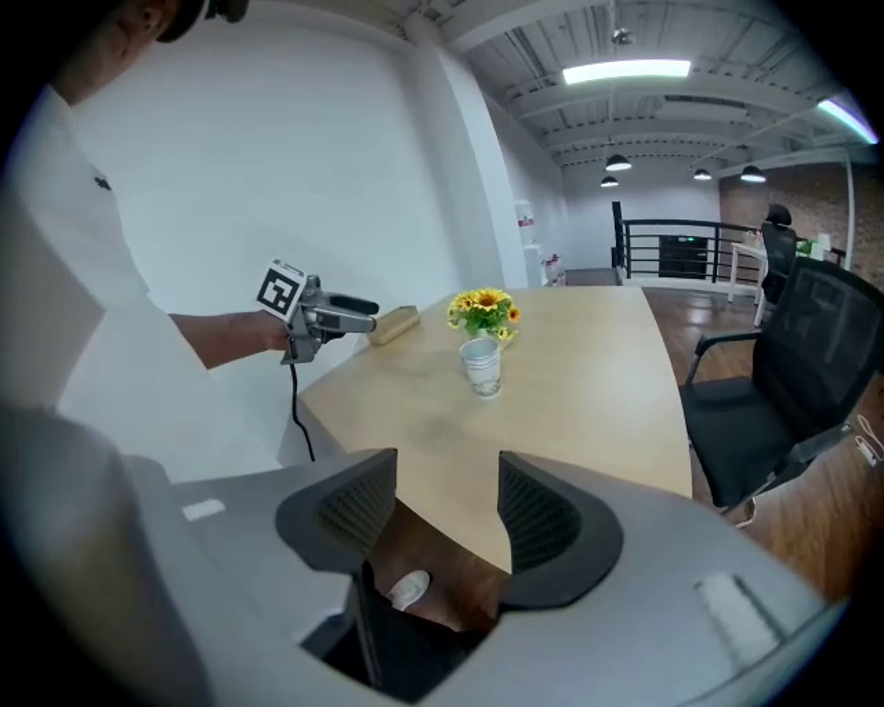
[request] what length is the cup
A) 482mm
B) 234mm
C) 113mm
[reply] C
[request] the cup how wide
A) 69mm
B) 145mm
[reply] A
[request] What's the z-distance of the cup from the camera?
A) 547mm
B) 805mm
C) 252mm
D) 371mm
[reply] D
